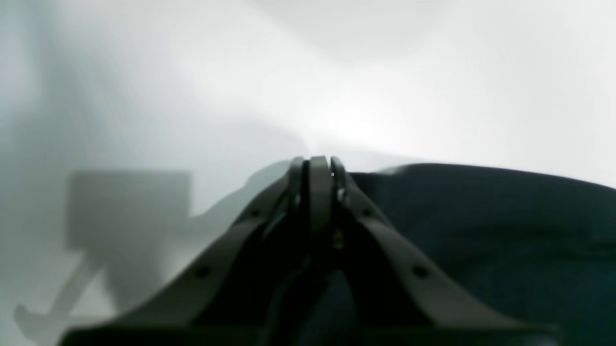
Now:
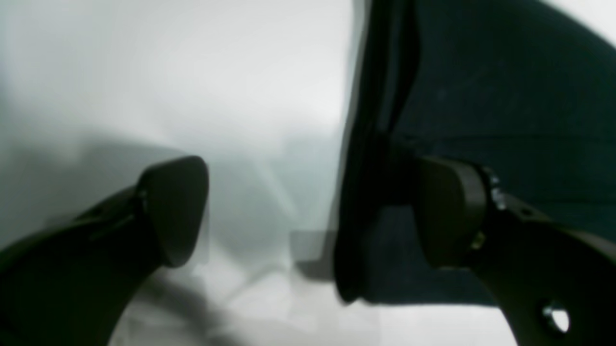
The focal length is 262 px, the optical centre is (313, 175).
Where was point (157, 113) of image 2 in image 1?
out of view
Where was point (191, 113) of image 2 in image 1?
out of view
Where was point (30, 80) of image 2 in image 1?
out of view
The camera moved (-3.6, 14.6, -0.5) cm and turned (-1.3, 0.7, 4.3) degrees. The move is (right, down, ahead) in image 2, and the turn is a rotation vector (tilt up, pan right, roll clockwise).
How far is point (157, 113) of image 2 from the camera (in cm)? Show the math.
In image 1: out of view, so can't triangulate
Estimated depth ≈ 12.5 cm
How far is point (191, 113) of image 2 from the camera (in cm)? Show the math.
In image 1: out of view, so can't triangulate
Estimated depth ≈ 12.8 cm
